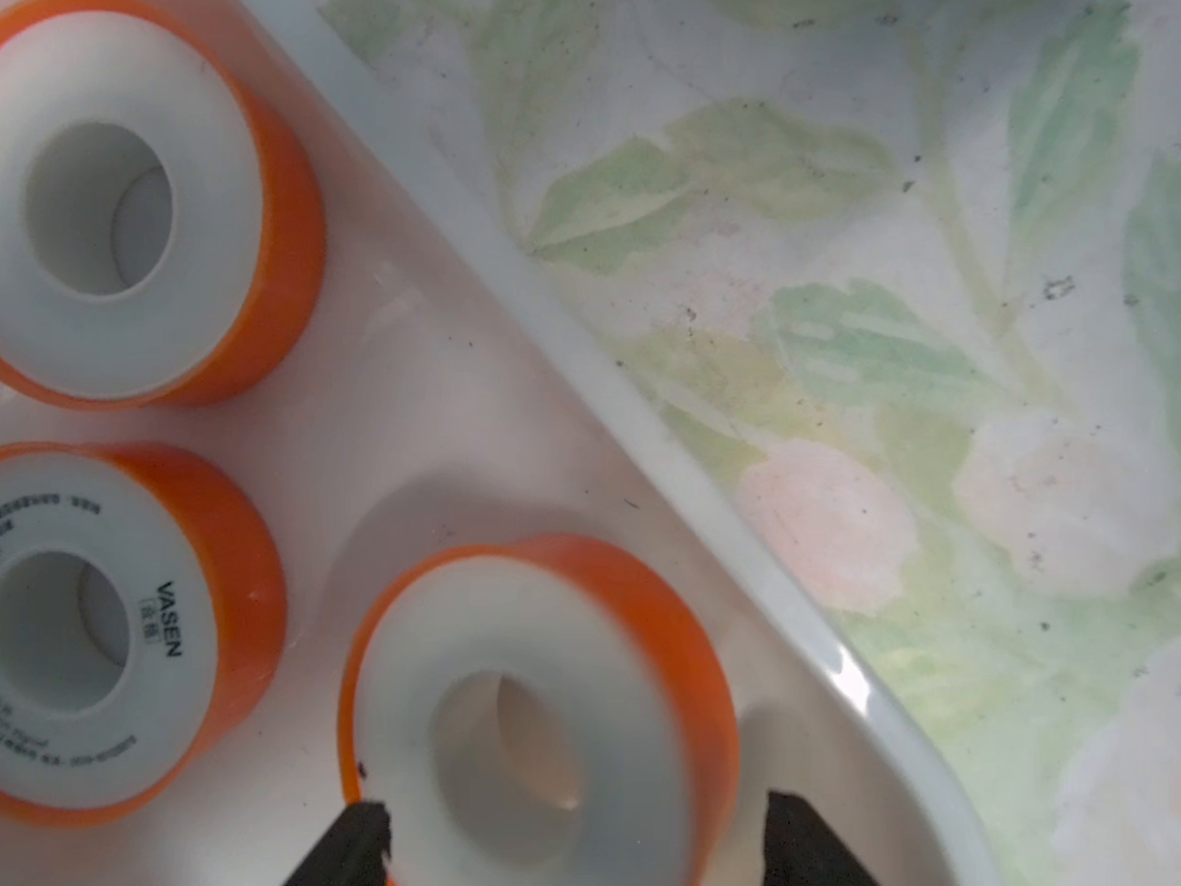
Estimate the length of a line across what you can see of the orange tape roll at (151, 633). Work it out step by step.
Real size ≈ 6.9 cm
Edge pixels: (81, 824), (85, 448)
Apparent size = √((85 - 81)² + (824 - 448)²) = 376 px
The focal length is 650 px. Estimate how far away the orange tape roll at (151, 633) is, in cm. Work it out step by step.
Depth = focal length · real size / apparent size = 650 · 6.9 / 376 = 11.9 cm
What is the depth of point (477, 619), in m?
0.112
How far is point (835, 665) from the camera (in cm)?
7.5
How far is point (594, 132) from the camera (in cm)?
13.7
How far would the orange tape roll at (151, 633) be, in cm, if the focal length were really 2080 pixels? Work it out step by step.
Depth = focal length · real size / apparent size = 2080 · 6.9 / 376 = 38.2 cm
